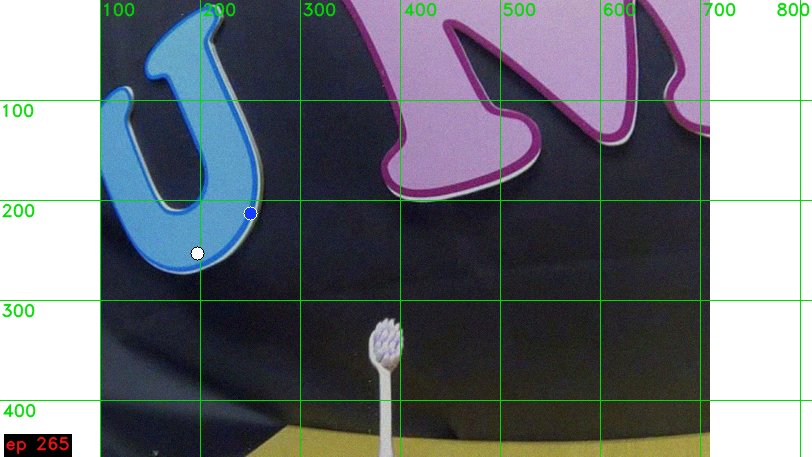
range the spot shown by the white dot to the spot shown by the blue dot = 110 millimeters
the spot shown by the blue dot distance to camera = 382 millimeters
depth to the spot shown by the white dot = 427 millimeters
